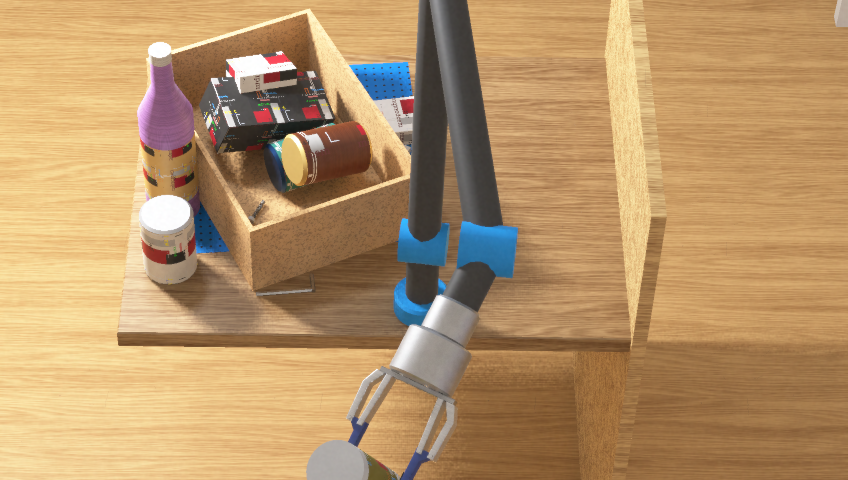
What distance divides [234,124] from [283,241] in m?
0.21

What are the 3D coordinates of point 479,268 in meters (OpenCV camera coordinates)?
(0.062, 0.032, 2.374)

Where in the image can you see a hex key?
(291, 290)

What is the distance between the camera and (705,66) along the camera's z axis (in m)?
4.31

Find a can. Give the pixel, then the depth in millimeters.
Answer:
(168, 239), 2887 millimeters

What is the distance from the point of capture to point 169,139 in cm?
291.2

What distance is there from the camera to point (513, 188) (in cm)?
310.3

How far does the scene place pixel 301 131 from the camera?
310.0 cm

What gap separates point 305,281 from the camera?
2970 mm

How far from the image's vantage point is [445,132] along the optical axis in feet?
8.91

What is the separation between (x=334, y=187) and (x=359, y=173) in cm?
4.6

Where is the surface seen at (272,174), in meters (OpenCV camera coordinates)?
(-0.218, -0.094, 3.071)

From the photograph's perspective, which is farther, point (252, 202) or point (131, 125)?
point (131, 125)

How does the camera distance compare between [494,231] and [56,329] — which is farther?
[56,329]

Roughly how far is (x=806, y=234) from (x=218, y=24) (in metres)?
1.27

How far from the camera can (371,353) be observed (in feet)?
12.39

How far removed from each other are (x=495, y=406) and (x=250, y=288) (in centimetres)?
85.8

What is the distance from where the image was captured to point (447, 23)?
2494 mm

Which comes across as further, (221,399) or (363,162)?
(221,399)
